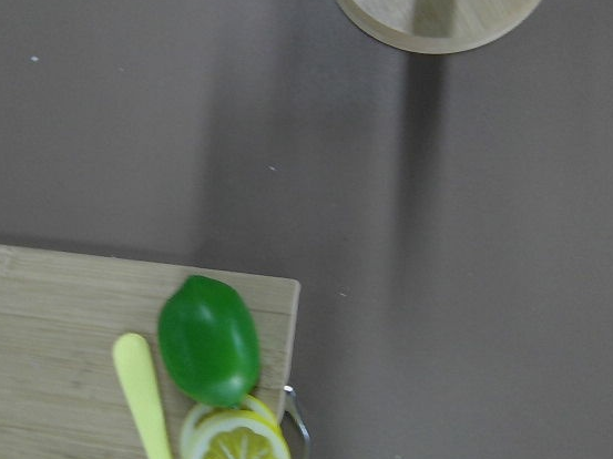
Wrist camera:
### Find the depth of the spot at (605,146).
A: 64.9 cm
B: 31.7 cm
C: 15.5 cm
B

### What distance is there between the spot at (405,271) and the spot at (331,245)?
A: 7.0 cm
B: 4.8 cm
C: 3.2 cm
B

### What's the depth of the spot at (331,245) in this frame?
A: 32.3 cm
B: 22.8 cm
A

### Let me know the depth of the spot at (210,70).
A: 33.6 cm
B: 55.4 cm
C: 12.3 cm
D: 20.4 cm
A

### Tell me the distance between the spot at (292,235) and the spot at (210,70).
A: 12.3 cm
B: 25.4 cm
A

### Judging from the image, how far is the spot at (190,144) from the spot at (605,146)?
A: 25.9 cm
B: 6.1 cm
C: 12.6 cm
A

### Please tell me the depth of the spot at (405,271) as seen from the camera.
A: 19.7 cm
B: 31.9 cm
C: 12.1 cm
D: 7.5 cm
B

